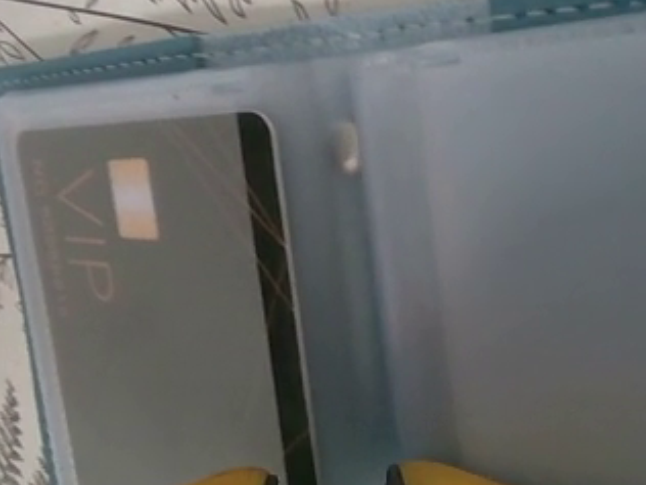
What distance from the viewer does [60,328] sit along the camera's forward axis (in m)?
0.138

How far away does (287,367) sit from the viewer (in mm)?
107

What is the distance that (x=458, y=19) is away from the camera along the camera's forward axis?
86 millimetres

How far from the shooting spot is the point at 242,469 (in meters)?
0.089

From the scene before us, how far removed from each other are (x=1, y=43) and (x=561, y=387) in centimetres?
11.4

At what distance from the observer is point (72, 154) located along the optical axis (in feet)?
0.410

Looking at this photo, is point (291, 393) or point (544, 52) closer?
point (544, 52)

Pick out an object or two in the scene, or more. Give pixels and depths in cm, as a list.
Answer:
- dark VIP card [154,316]: 12.1 cm

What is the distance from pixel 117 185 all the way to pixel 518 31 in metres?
0.065

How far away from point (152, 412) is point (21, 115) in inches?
2.05

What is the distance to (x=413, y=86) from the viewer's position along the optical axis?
0.299 feet

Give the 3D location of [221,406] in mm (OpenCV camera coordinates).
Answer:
(-14, 23, 116)

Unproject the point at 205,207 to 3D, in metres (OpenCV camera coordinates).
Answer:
(-0.016, -0.005, 0.110)

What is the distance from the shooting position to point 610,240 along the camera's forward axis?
0.081 m

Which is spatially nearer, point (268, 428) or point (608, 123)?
point (608, 123)

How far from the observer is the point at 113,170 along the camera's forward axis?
12.0 cm

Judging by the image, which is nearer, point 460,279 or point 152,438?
point 460,279

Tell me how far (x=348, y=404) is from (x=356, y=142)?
33 mm
